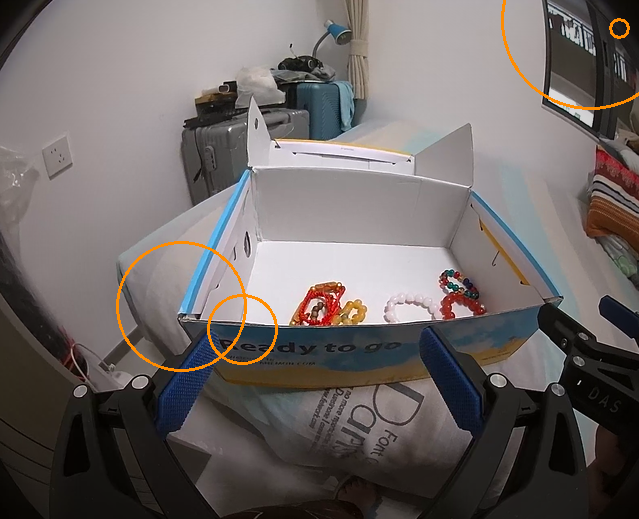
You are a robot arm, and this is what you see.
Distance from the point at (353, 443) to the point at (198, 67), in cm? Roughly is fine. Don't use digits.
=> One hundred eight centimetres
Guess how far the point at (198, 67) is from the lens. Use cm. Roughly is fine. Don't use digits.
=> Sixty-two centimetres
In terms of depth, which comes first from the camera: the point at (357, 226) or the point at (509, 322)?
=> The point at (509, 322)
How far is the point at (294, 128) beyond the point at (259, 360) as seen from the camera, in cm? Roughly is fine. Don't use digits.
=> Sixty-seven centimetres
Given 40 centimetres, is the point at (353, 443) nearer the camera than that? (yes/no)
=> Yes
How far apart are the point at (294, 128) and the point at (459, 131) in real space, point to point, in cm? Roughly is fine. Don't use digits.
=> Sixty-five centimetres
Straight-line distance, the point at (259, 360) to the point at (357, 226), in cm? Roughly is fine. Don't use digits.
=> Twenty-six centimetres
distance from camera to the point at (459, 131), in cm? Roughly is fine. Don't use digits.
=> Thirty-five centimetres
